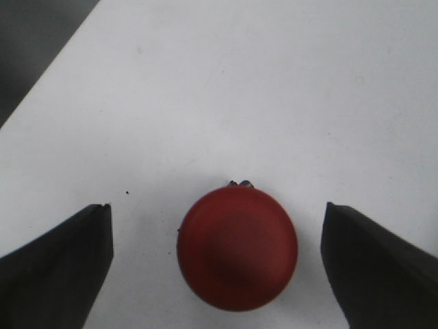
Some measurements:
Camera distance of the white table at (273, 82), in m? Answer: 0.193 m
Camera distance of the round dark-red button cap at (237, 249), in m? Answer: 0.105 m
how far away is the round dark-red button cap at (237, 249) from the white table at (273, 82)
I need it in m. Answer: 0.114 m
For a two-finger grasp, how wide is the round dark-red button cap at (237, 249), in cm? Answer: 3.8 cm
